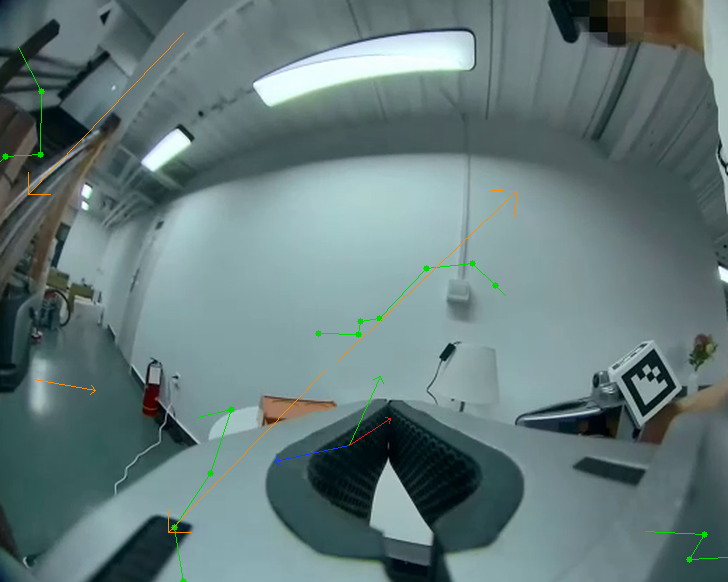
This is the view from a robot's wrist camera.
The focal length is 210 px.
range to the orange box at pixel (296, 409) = 0.566 m
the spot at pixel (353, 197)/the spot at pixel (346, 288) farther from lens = The spot at pixel (353, 197)
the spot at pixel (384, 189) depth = 1.126 m
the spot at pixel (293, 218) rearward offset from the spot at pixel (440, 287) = 0.415 m
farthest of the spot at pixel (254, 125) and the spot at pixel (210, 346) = The spot at pixel (254, 125)
